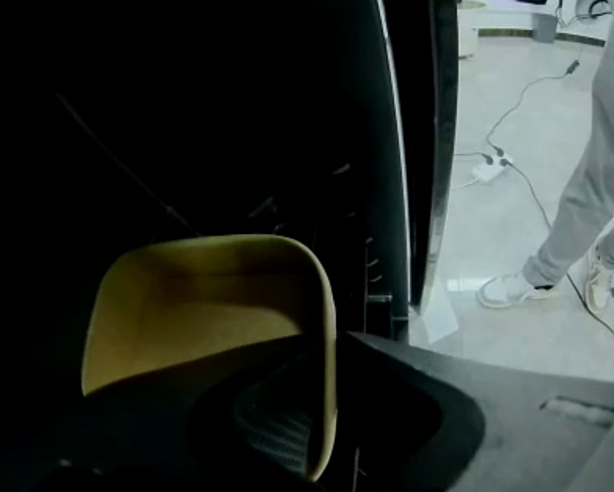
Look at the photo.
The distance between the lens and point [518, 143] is 30 inches.
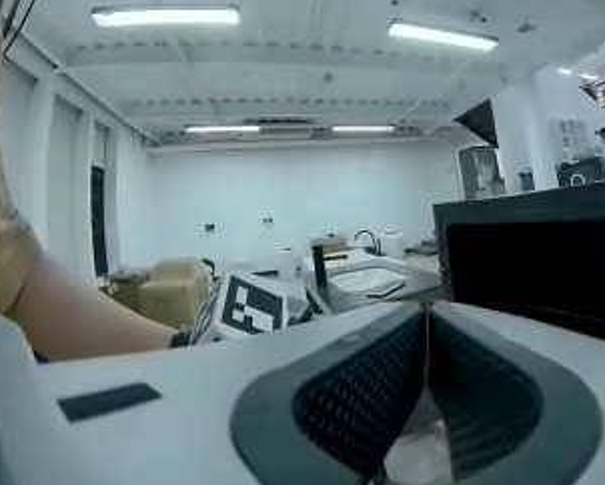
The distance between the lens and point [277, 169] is 234 inches.
